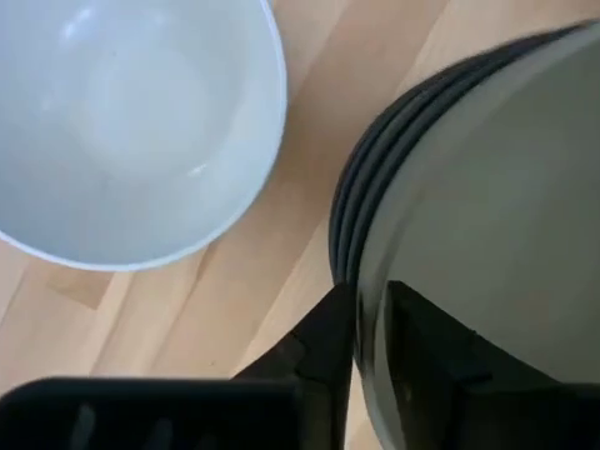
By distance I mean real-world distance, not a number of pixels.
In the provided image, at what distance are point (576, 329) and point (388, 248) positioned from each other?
10.5 cm

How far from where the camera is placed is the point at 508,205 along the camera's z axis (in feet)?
0.433

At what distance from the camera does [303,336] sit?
72mm

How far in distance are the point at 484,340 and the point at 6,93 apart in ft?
0.739

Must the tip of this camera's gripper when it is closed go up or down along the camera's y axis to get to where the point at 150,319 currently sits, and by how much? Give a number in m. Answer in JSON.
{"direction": "down", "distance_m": 0.040}

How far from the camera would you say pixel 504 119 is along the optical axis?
0.115 meters

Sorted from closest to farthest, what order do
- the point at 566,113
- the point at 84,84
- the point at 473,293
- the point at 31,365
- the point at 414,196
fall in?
the point at 414,196 → the point at 566,113 → the point at 473,293 → the point at 84,84 → the point at 31,365

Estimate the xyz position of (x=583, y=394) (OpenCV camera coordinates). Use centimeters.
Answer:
(2.5, 1.5, 3.3)

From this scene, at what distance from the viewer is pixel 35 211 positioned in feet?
0.627

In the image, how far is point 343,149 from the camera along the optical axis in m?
0.242

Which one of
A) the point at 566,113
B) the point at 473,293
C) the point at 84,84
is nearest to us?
the point at 566,113

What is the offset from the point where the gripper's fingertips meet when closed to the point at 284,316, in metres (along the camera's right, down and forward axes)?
(-0.029, 0.039, 0.153)

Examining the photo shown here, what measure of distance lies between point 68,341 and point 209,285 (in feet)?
0.323

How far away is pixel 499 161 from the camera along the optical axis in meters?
0.123

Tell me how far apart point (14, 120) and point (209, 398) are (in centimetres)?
21.7

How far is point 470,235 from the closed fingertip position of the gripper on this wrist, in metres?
0.049

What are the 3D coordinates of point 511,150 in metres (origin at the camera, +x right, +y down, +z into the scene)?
(0.067, -0.023, 0.122)

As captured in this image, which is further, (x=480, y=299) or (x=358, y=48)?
(x=358, y=48)

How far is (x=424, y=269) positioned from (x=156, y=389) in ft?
0.357

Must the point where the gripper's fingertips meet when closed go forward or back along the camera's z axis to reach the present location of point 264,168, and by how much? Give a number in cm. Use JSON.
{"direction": "forward", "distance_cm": 6.9}

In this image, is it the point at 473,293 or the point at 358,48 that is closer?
the point at 473,293

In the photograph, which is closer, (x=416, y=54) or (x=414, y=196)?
(x=414, y=196)

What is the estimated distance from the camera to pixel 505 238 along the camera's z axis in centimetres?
13.7

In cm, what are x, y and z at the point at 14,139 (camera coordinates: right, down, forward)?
(-13.3, -4.0, 19.9)

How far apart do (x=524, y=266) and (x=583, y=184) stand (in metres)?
0.035

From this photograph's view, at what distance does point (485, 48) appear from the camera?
230 mm

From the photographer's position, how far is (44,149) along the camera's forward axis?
20.8cm
